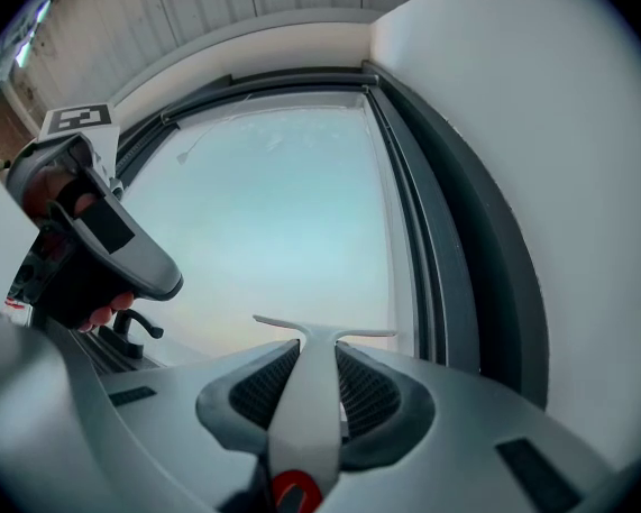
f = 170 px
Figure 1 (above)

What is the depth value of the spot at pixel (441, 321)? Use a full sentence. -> From where the picture was taken, the spot at pixel (441, 321) is about 10.5 centimetres away.
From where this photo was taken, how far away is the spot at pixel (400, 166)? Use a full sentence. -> The camera sees the spot at pixel (400, 166) at a depth of 20.1 centimetres.
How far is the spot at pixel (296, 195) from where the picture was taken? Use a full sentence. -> Measured from the camera, the spot at pixel (296, 195) is 27.6 centimetres away.
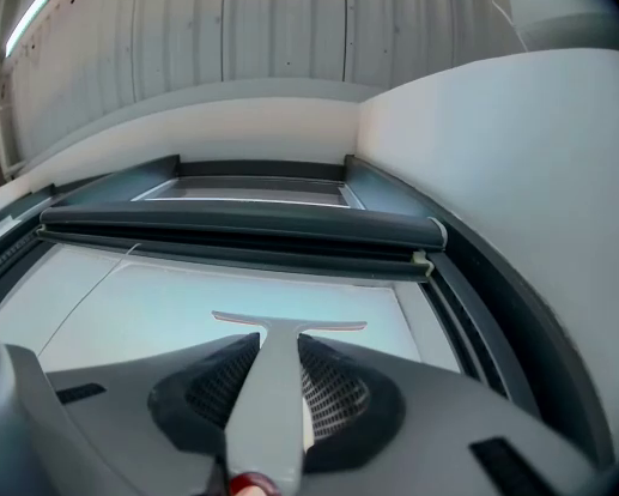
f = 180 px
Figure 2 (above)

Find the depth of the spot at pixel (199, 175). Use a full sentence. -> From the viewpoint of this photo, the spot at pixel (199, 175) is 78.5 centimetres away.
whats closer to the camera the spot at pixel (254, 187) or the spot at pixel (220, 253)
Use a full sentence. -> Between the spot at pixel (254, 187) and the spot at pixel (220, 253), the one closer to the camera is the spot at pixel (220, 253).
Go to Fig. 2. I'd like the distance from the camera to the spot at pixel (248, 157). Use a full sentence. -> The spot at pixel (248, 157) appears at a camera distance of 79.2 centimetres.
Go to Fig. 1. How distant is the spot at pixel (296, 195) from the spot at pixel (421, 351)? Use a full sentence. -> The estimated distance from the spot at pixel (296, 195) to the spot at pixel (421, 351) is 27.1 centimetres.
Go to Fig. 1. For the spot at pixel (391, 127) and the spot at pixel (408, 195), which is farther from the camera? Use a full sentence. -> Depth comparison of the spot at pixel (391, 127) and the spot at pixel (408, 195): the farther is the spot at pixel (391, 127).
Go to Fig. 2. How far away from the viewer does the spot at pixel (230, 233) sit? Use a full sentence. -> The camera sees the spot at pixel (230, 233) at a depth of 19.4 centimetres.
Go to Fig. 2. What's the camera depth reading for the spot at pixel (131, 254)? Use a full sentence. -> Seen from the camera, the spot at pixel (131, 254) lies at a depth of 16.6 centimetres.
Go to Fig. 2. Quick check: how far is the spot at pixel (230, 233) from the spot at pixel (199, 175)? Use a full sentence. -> The Euclidean distance from the spot at pixel (230, 233) to the spot at pixel (199, 175) measures 83.6 centimetres.
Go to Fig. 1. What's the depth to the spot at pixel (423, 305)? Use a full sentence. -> The spot at pixel (423, 305) lies at roughly 13.0 centimetres from the camera.
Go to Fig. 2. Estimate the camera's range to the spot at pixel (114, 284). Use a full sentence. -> The distance from the camera to the spot at pixel (114, 284) is 18.0 centimetres.
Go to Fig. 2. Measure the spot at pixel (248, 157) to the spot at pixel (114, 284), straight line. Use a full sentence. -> The Euclidean distance from the spot at pixel (248, 157) to the spot at pixel (114, 284) measures 79.3 centimetres.
